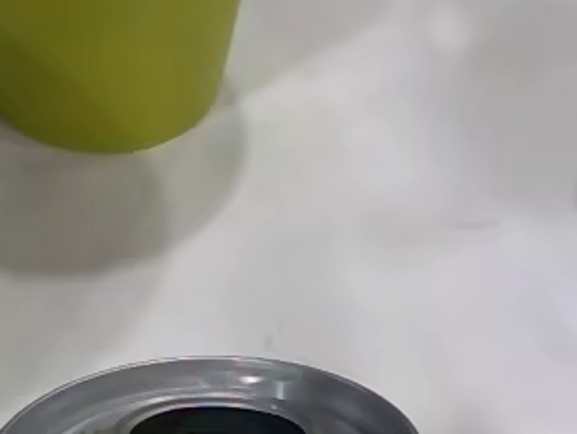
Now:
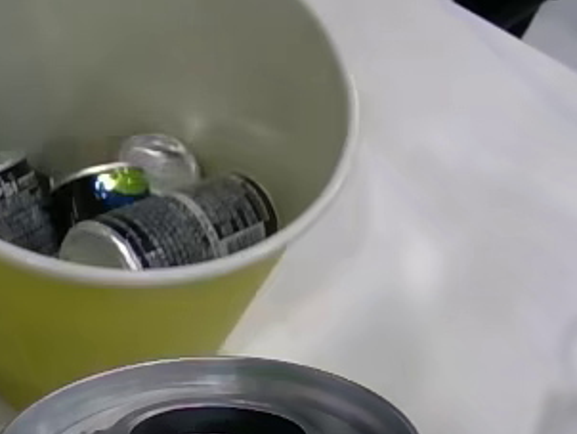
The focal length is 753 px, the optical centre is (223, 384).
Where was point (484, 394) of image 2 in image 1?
[524, 137]
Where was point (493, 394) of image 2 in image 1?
[535, 137]
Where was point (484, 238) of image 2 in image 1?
[519, 9]
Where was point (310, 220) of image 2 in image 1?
out of view
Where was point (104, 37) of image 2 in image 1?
out of view
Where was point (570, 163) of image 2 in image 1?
out of view
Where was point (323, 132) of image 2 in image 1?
out of view
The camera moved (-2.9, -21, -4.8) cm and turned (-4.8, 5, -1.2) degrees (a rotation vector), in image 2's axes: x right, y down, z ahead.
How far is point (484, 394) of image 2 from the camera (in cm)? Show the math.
In image 1: (524, 137)
Lens distortion: small
Corrected for the turn = (524, 137) rotated by (4.8, -5, 1.2) degrees = (464, 80)
Parallax in y = 80 - 394 = -314 px
Pixels from centre = 80 - 384 = -304 px
Depth = (focal length * move down - pixels from centre * move ahead) / parallax = (753 * (-21) - (-304) * (-4.8)) / (-314) = (-15813 - 1459.2) / (-314) = -17272.2 / (-314) = 55.0 cm
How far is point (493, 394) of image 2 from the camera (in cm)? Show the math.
In image 1: (535, 137)
Lens distortion: small
Corrected for the turn = (535, 137) rotated by (4.8, -5, 1.2) degrees = (474, 80)
Parallax in y = 80 - 394 = -314 px
Pixels from centre = 80 - 384 = -304 px
Depth = (focal length * move down - pixels from centre * move ahead) / parallax = (753 * (-21) - (-304) * (-4.8)) / (-314) = (-15813 - 1459.2) / (-314) = -17272.2 / (-314) = 55.0 cm
